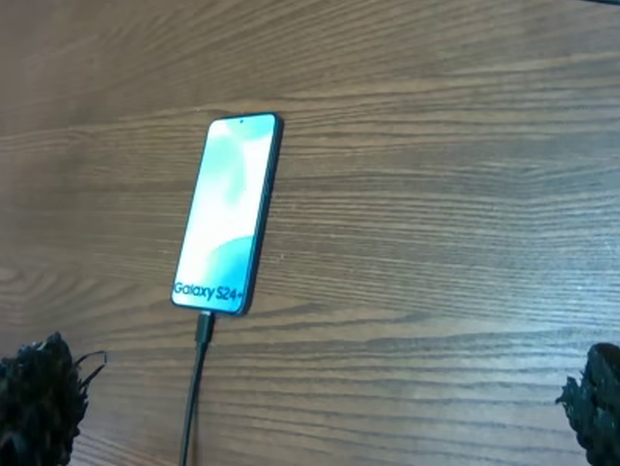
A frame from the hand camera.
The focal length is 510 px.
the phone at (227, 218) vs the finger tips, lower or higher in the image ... Higher.
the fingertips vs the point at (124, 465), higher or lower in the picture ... Higher.
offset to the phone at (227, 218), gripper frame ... Left 0.089 m, down 0.118 m and forward 0.276 m.
